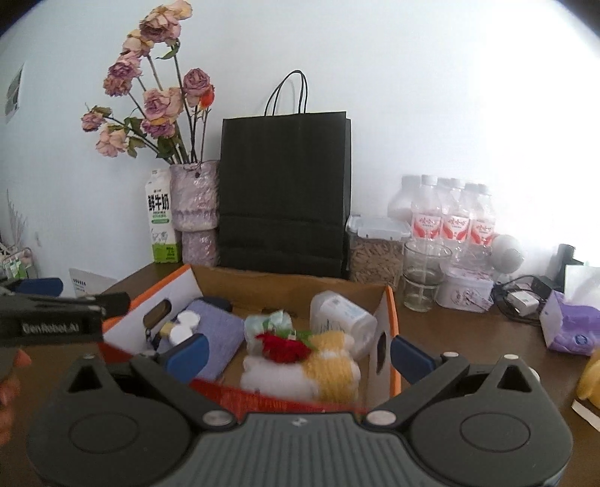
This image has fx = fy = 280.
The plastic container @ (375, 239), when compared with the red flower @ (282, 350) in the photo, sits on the right.
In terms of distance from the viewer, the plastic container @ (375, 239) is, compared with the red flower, farther.
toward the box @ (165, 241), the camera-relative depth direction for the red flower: farther
